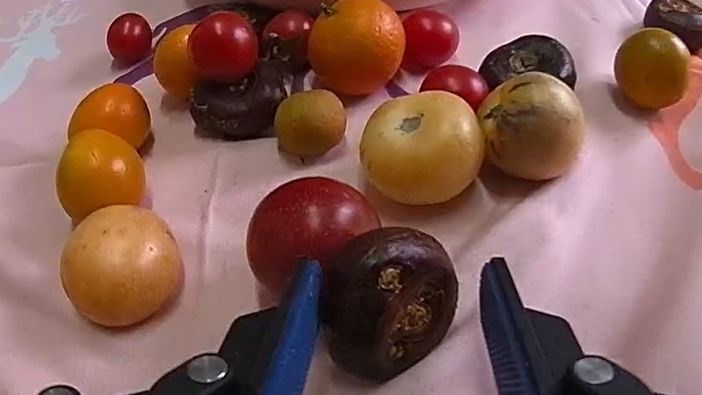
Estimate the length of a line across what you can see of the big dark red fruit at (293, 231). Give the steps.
Physical span: about 3.7 cm
Edge pixels: (248, 263), (355, 188)
Span in the image = sqrt((355 - 248)^2 + (263 - 188)^2) = 131 px
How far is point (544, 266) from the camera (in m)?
0.158
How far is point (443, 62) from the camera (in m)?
0.248
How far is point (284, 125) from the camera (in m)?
0.199
